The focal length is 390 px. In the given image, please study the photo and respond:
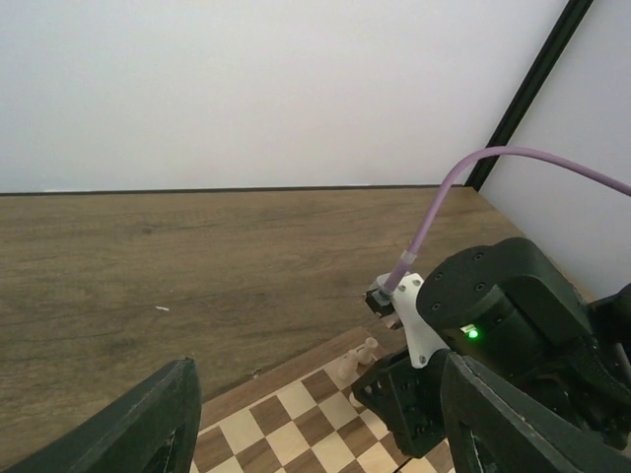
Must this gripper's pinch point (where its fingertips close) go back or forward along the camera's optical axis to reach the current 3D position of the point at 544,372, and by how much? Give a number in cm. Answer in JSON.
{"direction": "forward", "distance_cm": 10.8}

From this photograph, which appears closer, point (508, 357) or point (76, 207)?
point (508, 357)

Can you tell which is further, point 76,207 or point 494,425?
point 76,207

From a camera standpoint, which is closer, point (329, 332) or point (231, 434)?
point (231, 434)

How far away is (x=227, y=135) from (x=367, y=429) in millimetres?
490

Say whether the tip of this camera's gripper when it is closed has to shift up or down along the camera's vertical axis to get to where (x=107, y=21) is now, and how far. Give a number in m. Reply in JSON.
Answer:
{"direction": "up", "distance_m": 0.308}

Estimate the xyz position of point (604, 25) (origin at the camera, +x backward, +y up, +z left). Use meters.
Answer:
(-0.709, 0.398, -0.529)

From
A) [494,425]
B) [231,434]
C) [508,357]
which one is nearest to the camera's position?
[494,425]

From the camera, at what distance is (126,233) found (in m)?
0.536

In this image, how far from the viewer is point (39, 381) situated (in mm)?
359

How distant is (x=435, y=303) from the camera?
21.8 centimetres

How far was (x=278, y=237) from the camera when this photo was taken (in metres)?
0.608

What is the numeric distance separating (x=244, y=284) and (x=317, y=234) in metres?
0.174

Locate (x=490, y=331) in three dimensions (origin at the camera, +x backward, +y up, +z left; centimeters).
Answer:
(-19.6, -4.7, -8.7)

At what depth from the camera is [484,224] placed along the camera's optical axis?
31.74 inches

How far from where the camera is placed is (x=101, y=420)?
0.206ft

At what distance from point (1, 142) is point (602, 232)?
100.5 centimetres

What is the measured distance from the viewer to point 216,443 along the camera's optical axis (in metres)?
0.333

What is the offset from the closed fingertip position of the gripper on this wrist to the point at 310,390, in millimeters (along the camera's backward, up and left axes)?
(-298, -119, 10)

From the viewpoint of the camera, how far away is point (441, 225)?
760 millimetres

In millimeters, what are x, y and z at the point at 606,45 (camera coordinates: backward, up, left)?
(-708, 360, -533)

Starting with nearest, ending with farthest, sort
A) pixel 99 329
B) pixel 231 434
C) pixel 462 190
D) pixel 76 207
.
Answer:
pixel 231 434 < pixel 99 329 < pixel 76 207 < pixel 462 190

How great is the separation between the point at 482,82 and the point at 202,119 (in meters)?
0.567

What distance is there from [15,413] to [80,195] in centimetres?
33.3

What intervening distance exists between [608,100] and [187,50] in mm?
745

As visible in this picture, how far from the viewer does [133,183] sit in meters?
0.631

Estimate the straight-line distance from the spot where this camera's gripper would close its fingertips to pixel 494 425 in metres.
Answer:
0.041
